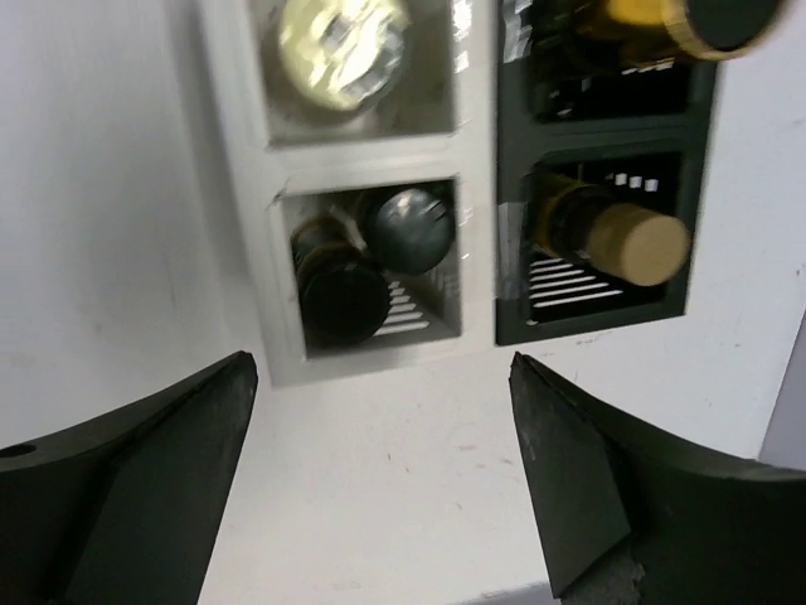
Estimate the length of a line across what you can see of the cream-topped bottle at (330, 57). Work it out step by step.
True span: about 4.5 cm
Opposite edges: (280, 57), (402, 57)
Apparent span = 402 - 280 = 122 px
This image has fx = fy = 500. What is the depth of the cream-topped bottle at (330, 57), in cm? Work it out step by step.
Distance = focal length * true span / apparent span = 500 * 4.5 / 122 = 18.4 cm
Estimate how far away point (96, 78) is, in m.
0.273
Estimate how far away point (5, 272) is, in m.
0.297
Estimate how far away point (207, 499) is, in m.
0.114
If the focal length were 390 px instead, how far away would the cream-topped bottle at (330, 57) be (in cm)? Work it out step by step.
Distance = focal length * true span / apparent span = 390 * 4.5 / 122 = 14.4 cm
